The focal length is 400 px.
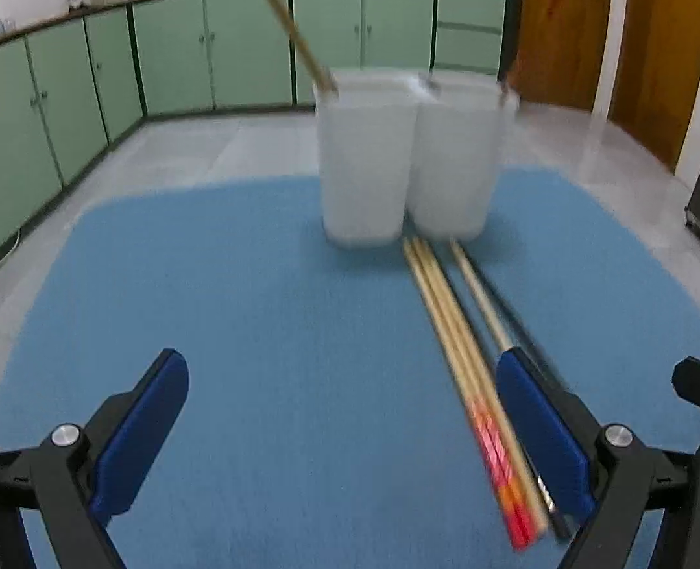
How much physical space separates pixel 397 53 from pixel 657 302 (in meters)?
1.939

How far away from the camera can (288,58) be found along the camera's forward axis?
1817 millimetres

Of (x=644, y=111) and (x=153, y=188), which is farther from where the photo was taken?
(x=644, y=111)

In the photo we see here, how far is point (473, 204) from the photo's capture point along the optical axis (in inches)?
12.12

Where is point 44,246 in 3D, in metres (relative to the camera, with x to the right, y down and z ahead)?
(-1.107, -0.107, 1.130)

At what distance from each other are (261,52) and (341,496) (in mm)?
2132

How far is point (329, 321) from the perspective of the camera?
25.9 cm

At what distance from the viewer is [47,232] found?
1.192 m

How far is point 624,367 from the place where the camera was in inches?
8.69

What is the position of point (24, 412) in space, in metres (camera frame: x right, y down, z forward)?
(-0.212, 0.091, 0.187)

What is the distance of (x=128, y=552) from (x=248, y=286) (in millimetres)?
198

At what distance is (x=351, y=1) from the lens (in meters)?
1.603

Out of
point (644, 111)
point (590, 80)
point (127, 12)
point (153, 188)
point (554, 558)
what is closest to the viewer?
point (554, 558)

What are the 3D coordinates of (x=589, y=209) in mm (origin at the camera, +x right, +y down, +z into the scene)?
(259, -75, 369)

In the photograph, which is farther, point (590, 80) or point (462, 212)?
point (590, 80)

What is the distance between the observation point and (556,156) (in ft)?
5.546

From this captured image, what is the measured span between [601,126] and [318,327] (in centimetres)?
279.6

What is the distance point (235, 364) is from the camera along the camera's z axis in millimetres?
232

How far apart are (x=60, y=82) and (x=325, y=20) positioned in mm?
1312

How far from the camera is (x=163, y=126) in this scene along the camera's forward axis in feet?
6.509

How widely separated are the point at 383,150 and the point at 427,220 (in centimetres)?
8.3

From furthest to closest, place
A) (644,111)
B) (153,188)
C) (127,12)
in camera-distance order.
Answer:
(644,111) > (127,12) > (153,188)

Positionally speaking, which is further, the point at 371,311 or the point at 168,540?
the point at 371,311
